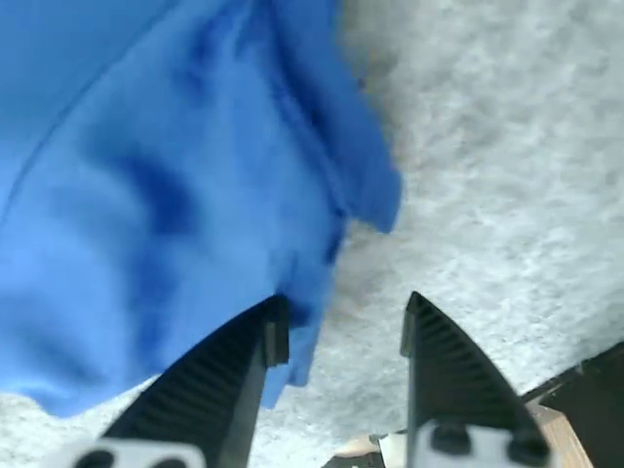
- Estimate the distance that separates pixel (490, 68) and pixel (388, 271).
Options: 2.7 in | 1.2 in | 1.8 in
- 2.7 in
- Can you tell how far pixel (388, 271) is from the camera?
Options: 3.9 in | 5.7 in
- 5.7 in
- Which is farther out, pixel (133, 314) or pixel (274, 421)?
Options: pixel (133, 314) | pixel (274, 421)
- pixel (274, 421)
